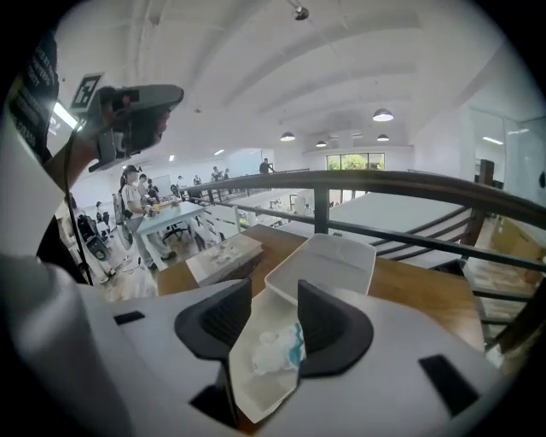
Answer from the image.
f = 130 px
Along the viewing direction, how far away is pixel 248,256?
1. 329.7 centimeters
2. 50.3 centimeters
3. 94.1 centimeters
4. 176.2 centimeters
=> 2. 50.3 centimeters
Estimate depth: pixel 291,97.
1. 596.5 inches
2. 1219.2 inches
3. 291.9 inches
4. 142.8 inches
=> 4. 142.8 inches
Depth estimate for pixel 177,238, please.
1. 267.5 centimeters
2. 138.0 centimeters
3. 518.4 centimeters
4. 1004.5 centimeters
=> 1. 267.5 centimeters
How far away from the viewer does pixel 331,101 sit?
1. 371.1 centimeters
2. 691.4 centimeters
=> 1. 371.1 centimeters
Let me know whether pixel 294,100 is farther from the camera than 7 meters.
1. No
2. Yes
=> 1. No
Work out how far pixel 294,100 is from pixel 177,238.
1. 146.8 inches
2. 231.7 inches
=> 2. 231.7 inches
